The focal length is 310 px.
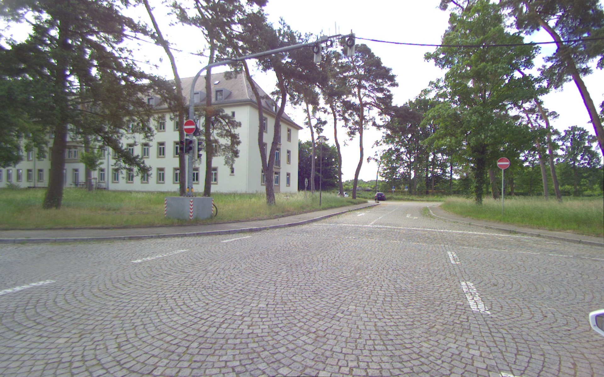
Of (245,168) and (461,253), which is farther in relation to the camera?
(245,168)

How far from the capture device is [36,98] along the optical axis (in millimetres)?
10275

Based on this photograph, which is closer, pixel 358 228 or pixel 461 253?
pixel 461 253

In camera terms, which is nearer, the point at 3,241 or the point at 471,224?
the point at 3,241

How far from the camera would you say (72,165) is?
49.9 m

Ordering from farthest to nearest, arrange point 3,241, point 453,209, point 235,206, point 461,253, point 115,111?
point 453,209, point 235,206, point 115,111, point 3,241, point 461,253

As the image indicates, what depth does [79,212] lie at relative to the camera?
13.1m

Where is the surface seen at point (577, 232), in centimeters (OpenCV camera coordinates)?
(1042, 153, 1180)

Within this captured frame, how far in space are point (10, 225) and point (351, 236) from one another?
36.0 feet

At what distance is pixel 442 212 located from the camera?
21143mm

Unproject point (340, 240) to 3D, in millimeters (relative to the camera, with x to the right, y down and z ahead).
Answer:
(1021, 1362, 8814)

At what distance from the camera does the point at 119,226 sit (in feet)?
35.9

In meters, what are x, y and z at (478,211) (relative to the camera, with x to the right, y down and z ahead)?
(10.45, 1.18, 18.60)

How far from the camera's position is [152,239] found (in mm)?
8889

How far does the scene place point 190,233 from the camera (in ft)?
34.7

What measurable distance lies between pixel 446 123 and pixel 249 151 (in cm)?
2416

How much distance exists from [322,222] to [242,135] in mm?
27102

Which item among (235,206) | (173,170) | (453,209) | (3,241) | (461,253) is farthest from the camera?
(173,170)

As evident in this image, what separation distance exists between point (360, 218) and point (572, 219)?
885cm

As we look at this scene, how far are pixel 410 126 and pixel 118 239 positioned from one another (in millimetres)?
35557

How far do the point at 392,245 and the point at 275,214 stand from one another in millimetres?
8822

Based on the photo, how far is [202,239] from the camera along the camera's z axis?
884 cm

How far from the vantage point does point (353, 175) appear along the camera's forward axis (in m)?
40.7
